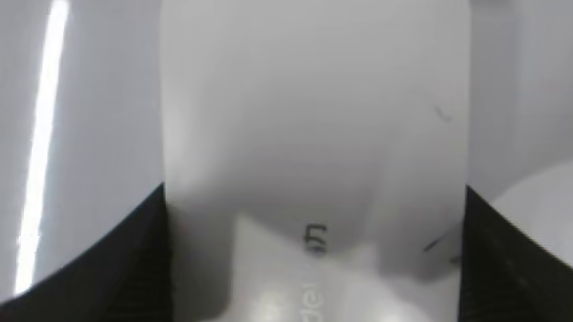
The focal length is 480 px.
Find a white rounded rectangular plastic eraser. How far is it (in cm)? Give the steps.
Position in the image: (317, 58)
Edge pixels: (165, 153), (465, 153)
Size in pixels = 465 - 165 = 300 px
True size ≈ 6.0 cm
Depth = focal length * true size / size in pixels = 480 * 6.0 / 300 = 9.6 cm
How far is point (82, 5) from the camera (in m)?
0.137
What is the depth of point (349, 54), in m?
0.094
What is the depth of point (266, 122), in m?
0.096
